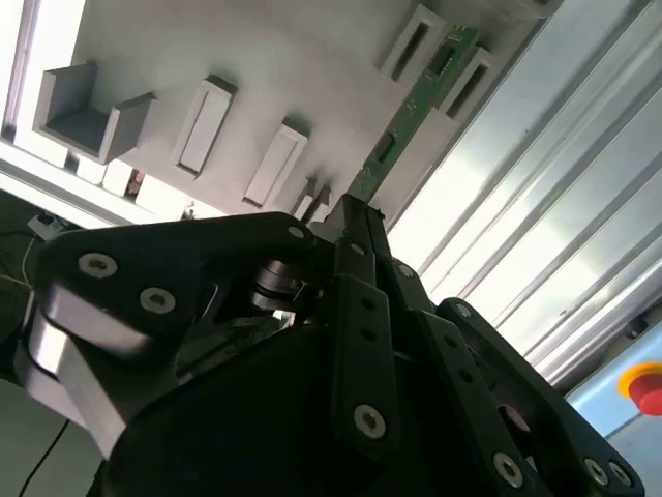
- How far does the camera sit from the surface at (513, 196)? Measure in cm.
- 26.5 centimetres
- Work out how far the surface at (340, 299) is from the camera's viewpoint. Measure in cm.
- 9.3 centimetres
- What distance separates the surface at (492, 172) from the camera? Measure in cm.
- 25.8 centimetres
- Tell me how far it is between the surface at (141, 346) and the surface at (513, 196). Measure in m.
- 0.253 metres
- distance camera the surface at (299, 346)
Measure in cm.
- 8.3 centimetres
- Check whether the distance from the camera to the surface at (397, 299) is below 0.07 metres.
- no
